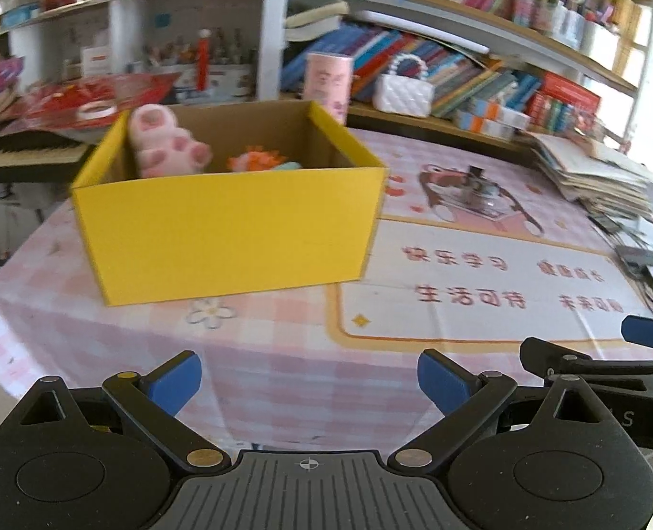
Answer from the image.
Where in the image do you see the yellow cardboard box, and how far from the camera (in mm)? (x=229, y=230), 266 mm
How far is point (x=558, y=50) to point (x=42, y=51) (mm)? 1488 mm
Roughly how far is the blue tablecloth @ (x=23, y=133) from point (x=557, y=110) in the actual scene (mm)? No blue tablecloth in this image
